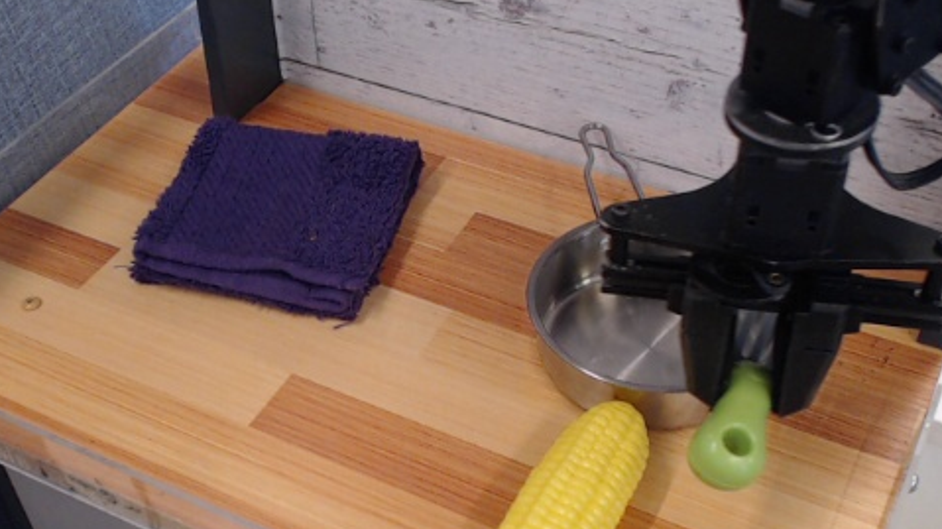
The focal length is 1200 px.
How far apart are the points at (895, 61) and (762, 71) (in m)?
0.033
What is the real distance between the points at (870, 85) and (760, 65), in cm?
2.8
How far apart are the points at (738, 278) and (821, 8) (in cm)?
9.8
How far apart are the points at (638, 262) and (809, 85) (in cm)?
8.7
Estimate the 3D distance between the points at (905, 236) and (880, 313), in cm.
2.5
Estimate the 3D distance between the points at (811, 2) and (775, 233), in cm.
7.1
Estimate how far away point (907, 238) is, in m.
0.344
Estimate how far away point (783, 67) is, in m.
0.302
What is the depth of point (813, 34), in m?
0.290
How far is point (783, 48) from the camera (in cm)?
29.9
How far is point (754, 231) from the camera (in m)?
0.338
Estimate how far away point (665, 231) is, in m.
0.353
